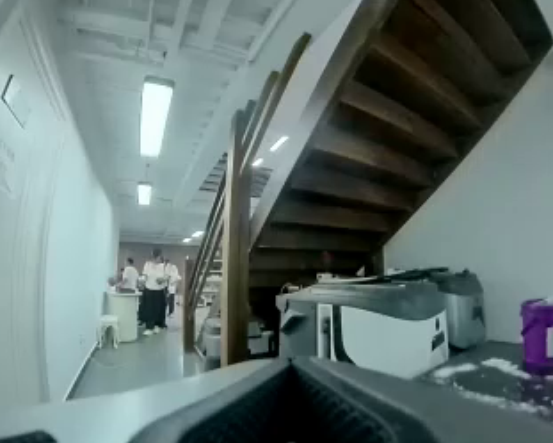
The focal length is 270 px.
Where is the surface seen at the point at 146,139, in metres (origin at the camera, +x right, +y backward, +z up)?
(-1.153, -2.229, 0.729)

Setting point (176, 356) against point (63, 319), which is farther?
point (176, 356)

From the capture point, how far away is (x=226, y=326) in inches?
67.41

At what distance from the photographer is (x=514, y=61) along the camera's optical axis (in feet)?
3.905

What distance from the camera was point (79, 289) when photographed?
2388 millimetres

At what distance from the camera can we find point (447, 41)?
105.9 cm

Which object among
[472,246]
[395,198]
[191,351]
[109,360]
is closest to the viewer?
[472,246]

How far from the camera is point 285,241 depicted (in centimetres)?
195.9

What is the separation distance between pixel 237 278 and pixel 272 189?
0.660 m

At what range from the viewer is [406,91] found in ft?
4.257

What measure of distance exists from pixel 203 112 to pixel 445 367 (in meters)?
2.595

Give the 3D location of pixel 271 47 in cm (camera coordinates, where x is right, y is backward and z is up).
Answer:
(-3.9, -137.4, 98.4)

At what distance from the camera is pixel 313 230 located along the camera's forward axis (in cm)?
208.8

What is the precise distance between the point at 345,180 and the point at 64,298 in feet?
8.013

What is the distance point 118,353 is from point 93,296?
839 mm

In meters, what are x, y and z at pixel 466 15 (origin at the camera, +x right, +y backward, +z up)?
(0.947, -0.990, 1.068)

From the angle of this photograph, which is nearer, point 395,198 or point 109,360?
point 395,198

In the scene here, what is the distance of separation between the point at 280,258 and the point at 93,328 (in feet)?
8.837

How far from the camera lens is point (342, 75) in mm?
1085

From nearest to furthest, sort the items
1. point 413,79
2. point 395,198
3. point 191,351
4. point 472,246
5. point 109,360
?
point 413,79, point 472,246, point 395,198, point 109,360, point 191,351

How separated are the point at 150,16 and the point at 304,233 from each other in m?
1.690

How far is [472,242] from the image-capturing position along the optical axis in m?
1.596

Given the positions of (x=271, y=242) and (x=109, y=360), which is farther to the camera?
(x=109, y=360)
